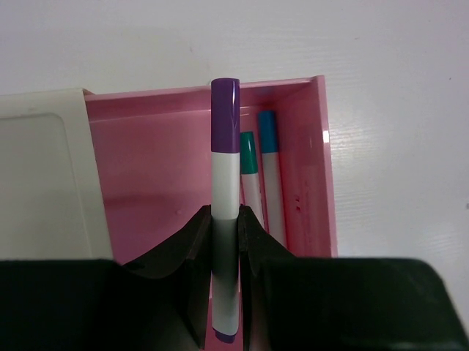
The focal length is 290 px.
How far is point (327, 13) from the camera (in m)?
0.298
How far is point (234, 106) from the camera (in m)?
0.116
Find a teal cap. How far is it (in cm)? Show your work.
Location: (248, 146)
Edges: (249, 131), (249, 173)
Apparent size = 173 − 131 = 42 px
Real size ≈ 3.0 cm
Distance = focal length × real size / apparent size = 290 × 3.0 / 42 = 20.7 cm
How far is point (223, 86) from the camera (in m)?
0.114
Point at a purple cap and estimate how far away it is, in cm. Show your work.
Location: (225, 88)
Edges: (225, 78), (225, 152)
Apparent size = 152 − 78 = 74 px
Real size ≈ 2.9 cm
Distance = focal length × real size / apparent size = 290 × 2.9 / 74 = 11.4 cm
